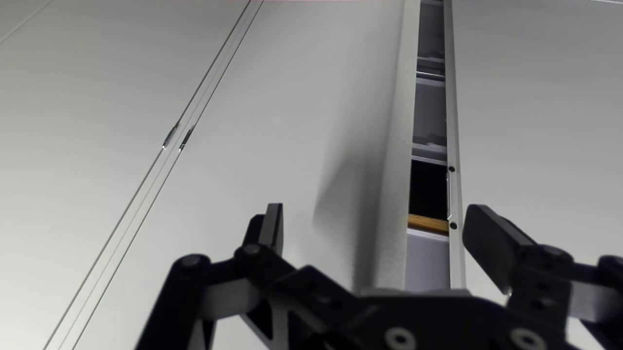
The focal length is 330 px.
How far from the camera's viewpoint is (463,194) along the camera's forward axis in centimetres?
73.6

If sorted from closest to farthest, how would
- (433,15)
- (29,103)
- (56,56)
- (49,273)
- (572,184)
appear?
1. (49,273)
2. (572,184)
3. (29,103)
4. (56,56)
5. (433,15)

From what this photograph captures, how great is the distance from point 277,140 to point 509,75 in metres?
0.71

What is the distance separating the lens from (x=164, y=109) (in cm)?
83.7

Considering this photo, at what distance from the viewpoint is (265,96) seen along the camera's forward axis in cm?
86.7

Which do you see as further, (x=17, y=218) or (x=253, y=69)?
(x=253, y=69)

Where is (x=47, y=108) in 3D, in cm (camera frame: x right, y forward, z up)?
(-64.5, 83.2, 16.5)

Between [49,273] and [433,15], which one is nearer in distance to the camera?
[49,273]

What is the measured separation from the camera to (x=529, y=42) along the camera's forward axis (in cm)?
105.9

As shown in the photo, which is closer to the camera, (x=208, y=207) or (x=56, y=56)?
(x=208, y=207)

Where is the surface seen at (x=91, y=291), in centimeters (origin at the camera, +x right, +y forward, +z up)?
(-37.8, 58.7, -20.6)

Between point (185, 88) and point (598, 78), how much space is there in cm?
116.7

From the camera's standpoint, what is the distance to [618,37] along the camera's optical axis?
3.556 ft

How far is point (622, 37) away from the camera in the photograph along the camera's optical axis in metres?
1.08

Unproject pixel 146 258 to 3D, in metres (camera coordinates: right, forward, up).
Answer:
(-0.297, 0.619, -0.156)

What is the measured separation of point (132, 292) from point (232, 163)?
317 mm

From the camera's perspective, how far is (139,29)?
1024mm

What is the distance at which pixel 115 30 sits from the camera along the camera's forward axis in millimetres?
1021

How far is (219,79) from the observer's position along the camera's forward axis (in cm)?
90.5

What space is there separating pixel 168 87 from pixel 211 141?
0.23 metres

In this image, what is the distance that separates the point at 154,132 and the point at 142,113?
76mm

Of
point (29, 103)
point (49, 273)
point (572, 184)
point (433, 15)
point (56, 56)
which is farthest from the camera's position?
point (433, 15)

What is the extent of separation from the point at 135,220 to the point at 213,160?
0.659ft
